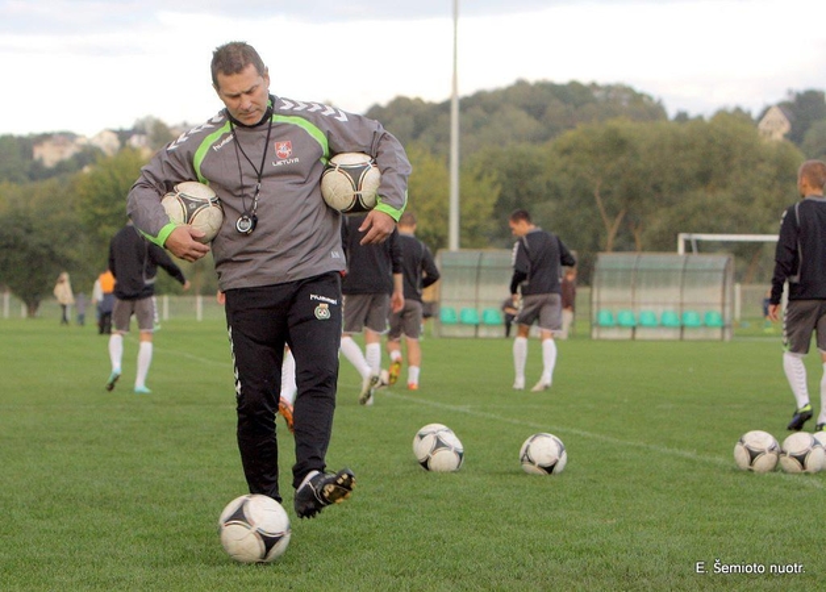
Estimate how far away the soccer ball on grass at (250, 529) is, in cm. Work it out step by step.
Edges: (219, 528), (291, 528)
Real span ≈ 30.3 cm
Span in the image = 291 - 219 = 72 px
Focal length ≈ 1290 px
Distance from the camera = focal length × real span / span in the image = 1290 × 30.3 / 72 = 542.9 cm
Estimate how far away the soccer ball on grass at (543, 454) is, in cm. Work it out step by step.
Edges: (519, 453), (567, 453)
Real span ≈ 30.1 cm
Span in the image = 567 - 519 = 48 px
Distance from the camera = focal length × real span / span in the image = 1290 × 30.1 / 48 = 808.9 cm
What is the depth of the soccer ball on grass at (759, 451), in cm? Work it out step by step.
Edges: (733, 450), (779, 450)
Real span ≈ 29.5 cm
Span in the image = 779 - 733 = 46 px
Distance from the camera = focal length × real span / span in the image = 1290 × 29.5 / 46 = 827.3 cm
